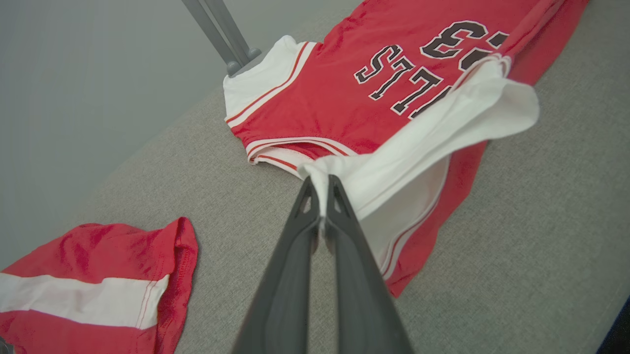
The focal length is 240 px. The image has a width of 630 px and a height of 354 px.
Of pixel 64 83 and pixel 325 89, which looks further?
pixel 64 83

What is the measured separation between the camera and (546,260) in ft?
0.540

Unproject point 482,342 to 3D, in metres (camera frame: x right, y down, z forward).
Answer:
(0.111, 0.115, 0.153)

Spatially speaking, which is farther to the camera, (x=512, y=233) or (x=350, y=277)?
(x=512, y=233)

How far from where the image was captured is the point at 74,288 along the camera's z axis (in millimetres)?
225

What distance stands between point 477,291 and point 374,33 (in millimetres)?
301

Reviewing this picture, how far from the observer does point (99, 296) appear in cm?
19.9

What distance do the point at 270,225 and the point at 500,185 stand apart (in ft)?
0.643

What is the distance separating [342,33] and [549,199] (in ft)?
0.966

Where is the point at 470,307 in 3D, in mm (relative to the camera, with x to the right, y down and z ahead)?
(108, 96, 162)

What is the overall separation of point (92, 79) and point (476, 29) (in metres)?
0.705

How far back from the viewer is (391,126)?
23.2cm

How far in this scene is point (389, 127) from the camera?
232 millimetres

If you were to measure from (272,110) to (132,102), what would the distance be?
494mm

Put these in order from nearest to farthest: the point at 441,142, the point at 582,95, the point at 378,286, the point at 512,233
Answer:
1. the point at 378,286
2. the point at 441,142
3. the point at 512,233
4. the point at 582,95

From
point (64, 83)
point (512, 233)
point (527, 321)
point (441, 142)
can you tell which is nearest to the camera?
point (441, 142)

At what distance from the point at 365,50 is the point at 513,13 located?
0.174 m

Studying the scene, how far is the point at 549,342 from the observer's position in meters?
0.147

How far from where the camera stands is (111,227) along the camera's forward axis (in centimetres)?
25.4

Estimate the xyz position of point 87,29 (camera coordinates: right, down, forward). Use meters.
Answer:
(-0.452, -0.280, 0.450)

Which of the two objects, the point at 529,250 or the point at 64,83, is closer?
the point at 529,250

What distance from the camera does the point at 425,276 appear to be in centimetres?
17.5

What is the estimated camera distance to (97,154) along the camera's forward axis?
1.888 feet
